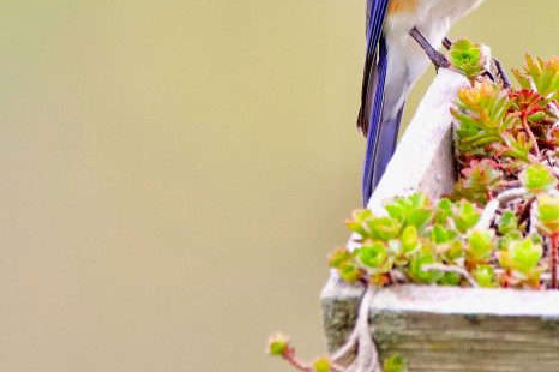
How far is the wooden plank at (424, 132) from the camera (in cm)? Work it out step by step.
Edge pixels: (448, 69), (377, 213)
Actual size ≈ 4.6 cm
Size in the image = √((448 - 377)² + (213 - 69)²) = 161 px
Focal length ≈ 16730 px
Distance from the camera = focal length · actual size / size in the image = 16730 · 4.6 / 161 = 478.0 cm
